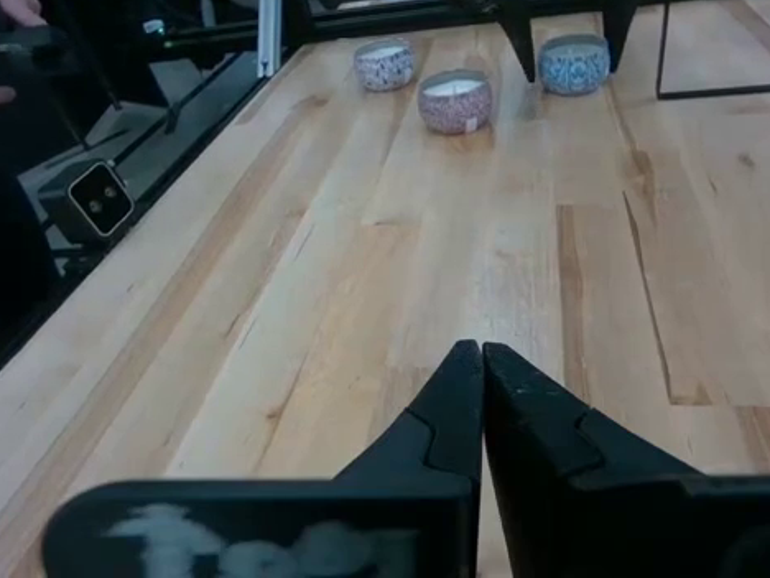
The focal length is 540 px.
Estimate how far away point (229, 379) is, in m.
0.279
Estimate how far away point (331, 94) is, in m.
0.565
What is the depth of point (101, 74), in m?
3.086
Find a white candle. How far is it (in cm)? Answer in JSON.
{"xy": [454, 86], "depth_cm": 44.4}
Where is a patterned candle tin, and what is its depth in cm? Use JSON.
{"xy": [385, 56], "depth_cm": 52.6}
